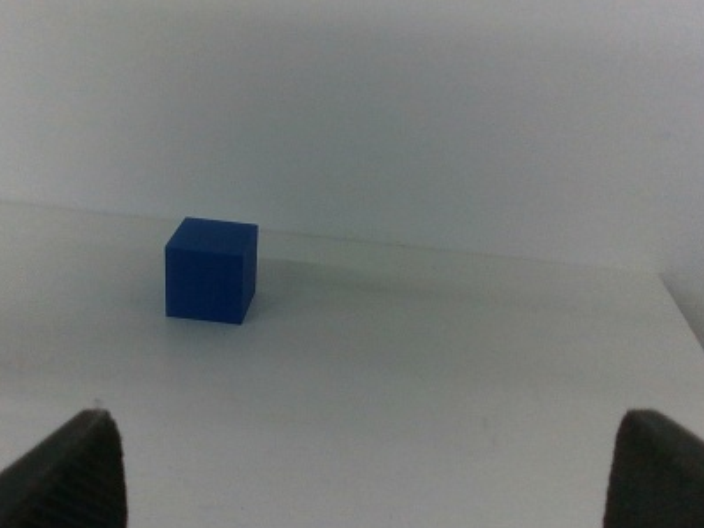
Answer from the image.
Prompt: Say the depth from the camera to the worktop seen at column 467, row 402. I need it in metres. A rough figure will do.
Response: 0.46 metres

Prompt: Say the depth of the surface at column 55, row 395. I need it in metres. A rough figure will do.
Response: 0.43 metres

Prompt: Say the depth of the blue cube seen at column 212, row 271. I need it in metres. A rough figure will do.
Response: 0.50 metres

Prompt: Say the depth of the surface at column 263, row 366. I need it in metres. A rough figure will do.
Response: 0.47 metres

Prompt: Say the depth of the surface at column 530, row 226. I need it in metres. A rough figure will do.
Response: 0.65 metres

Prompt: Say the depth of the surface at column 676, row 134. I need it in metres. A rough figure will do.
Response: 0.61 metres

